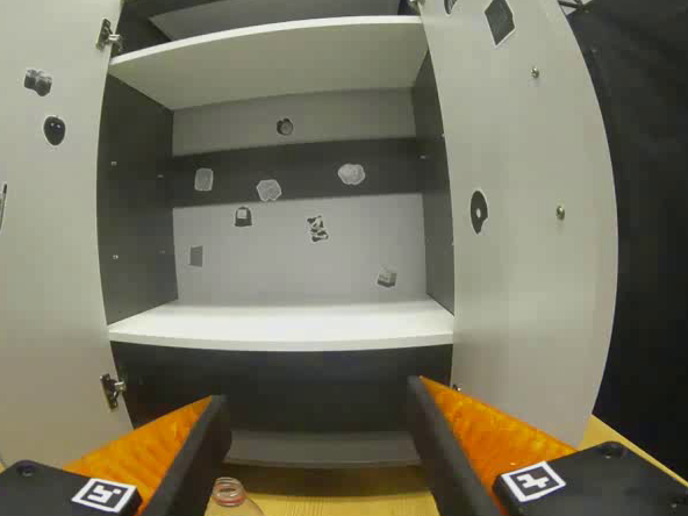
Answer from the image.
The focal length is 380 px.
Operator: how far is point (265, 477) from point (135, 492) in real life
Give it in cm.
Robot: roughly 58.7 cm
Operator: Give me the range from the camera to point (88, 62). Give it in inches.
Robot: 12.8 in, roughly.
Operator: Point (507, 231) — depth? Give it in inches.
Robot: Somewhere near 10.3 in.
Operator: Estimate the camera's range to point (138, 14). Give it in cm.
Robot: Estimated at 40.7 cm.
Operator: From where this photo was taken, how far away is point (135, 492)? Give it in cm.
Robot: 6.4 cm or so.
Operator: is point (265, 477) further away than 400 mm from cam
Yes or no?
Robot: yes
